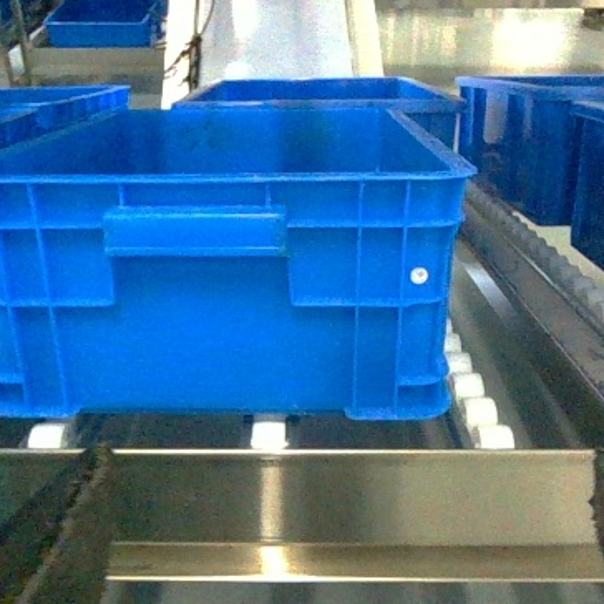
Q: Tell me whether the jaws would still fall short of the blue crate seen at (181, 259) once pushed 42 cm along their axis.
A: no
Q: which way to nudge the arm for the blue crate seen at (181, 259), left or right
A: left
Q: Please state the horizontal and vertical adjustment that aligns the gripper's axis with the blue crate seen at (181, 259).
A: left by 7.4 cm, down by 9.9 cm
